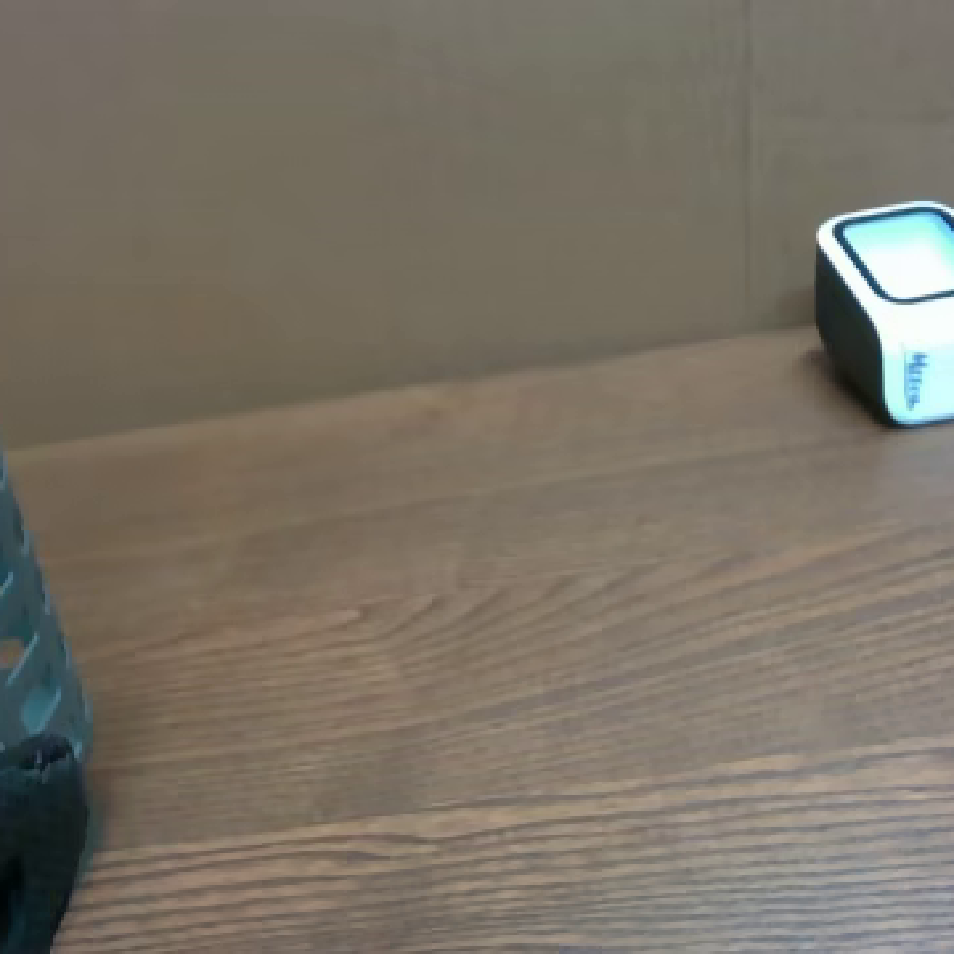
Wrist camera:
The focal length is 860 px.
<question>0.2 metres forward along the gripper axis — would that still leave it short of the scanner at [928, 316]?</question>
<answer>Yes</answer>
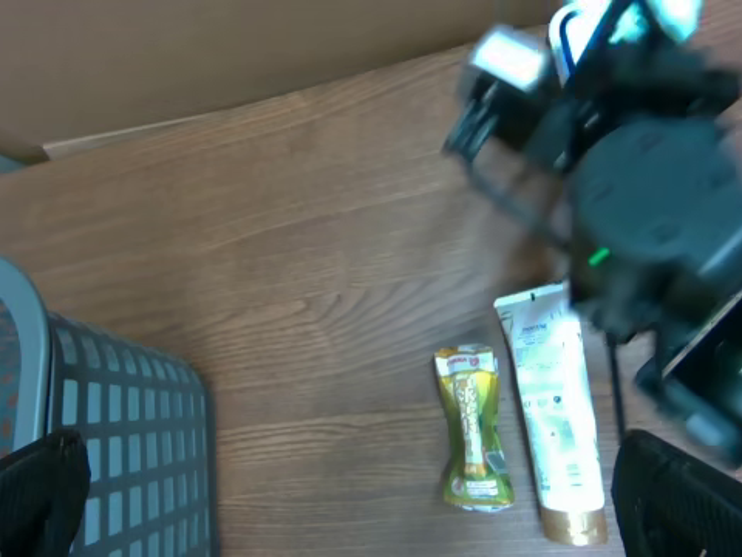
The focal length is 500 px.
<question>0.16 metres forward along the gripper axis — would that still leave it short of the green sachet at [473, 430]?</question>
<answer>Yes</answer>
